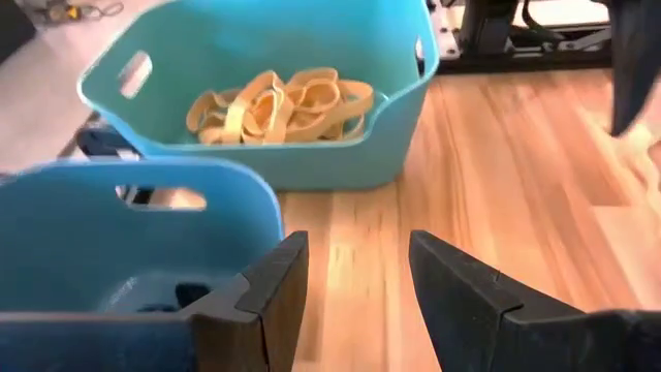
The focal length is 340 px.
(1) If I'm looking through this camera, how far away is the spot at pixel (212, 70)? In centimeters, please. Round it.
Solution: I'd say 39 centimeters.
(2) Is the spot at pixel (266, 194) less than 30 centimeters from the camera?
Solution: yes
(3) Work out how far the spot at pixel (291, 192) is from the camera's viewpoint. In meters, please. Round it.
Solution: It's 0.32 meters away.
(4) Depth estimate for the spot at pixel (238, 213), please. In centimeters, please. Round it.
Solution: Its depth is about 21 centimeters.
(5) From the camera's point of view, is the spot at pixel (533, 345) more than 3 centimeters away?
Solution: yes
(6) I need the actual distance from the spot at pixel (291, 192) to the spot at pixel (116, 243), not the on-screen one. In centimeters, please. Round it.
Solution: It comes to 15 centimeters.
